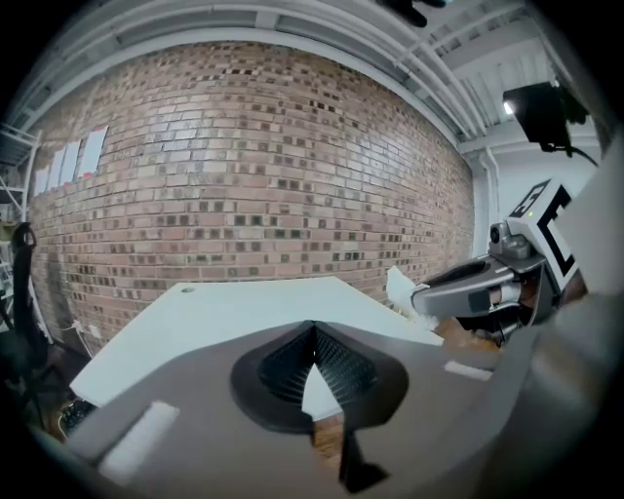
So is the tissue @ (x=400, y=289) further from the camera than 20 centimetres, would you say?
No
Measure how far the tissue @ (x=400, y=289) and the spot at pixel (x=436, y=160) are from each other. Report lengths in cm.
187.7 centimetres
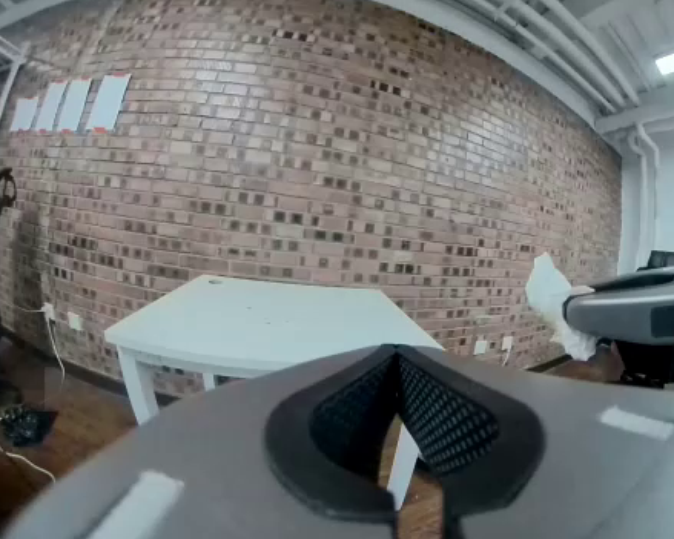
So is the table @ (x=264, y=314) further from the camera than 34 centimetres, would you say?
Yes
Measure how far the table @ (x=264, y=314) and the tissue @ (x=555, y=298) are from each other. Report lengths in cm.
69.4 centimetres
